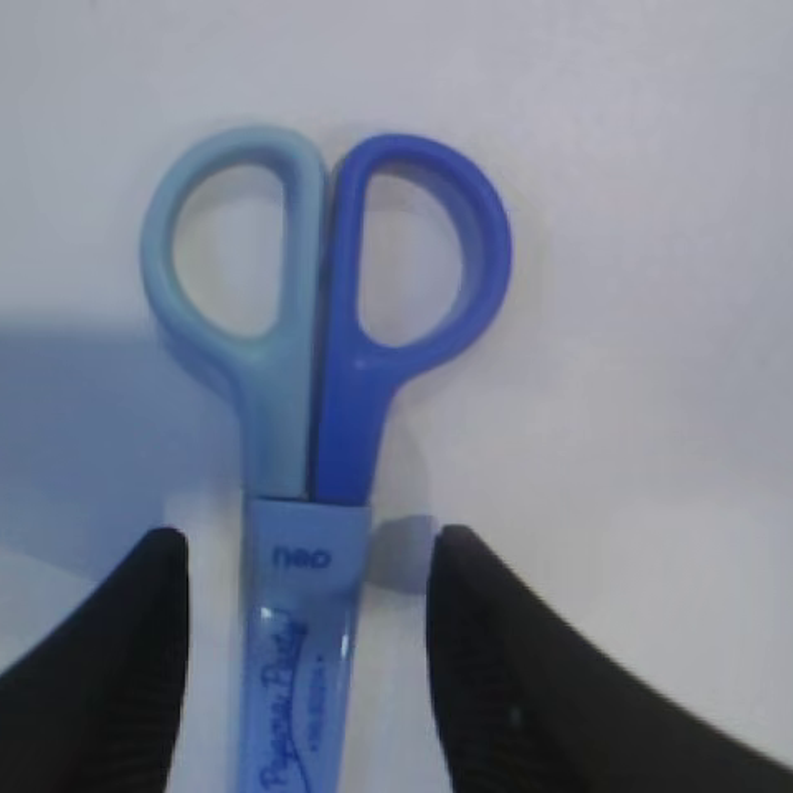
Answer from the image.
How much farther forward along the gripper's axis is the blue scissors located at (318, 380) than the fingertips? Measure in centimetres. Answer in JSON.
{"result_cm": 1.4}

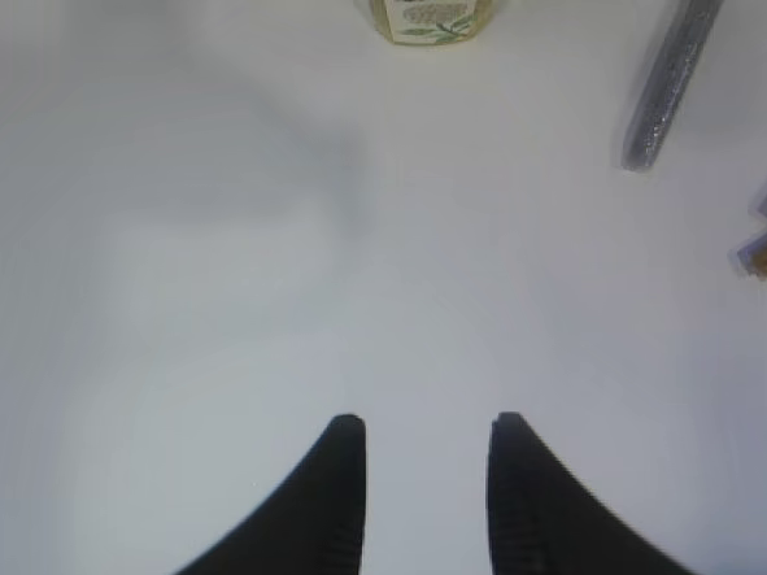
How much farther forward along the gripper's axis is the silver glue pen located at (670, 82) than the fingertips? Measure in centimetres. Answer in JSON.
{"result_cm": 24.2}

